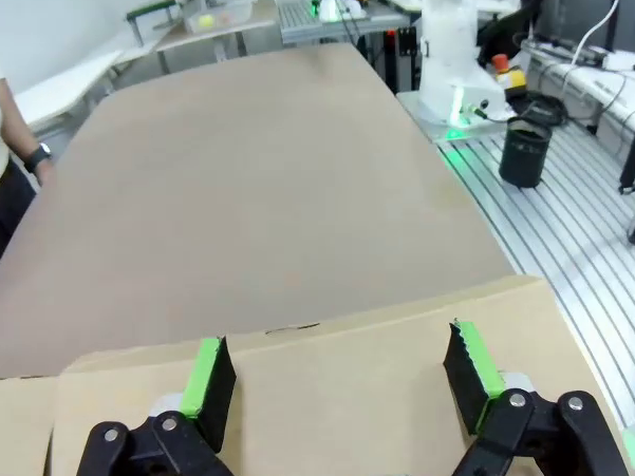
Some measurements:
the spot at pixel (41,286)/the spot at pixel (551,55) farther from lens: spot at pixel (551,55)
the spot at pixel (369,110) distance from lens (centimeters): 53.4
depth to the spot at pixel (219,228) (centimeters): 38.5
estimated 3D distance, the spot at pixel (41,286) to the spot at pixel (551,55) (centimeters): 115.5
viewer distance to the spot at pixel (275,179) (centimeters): 43.3
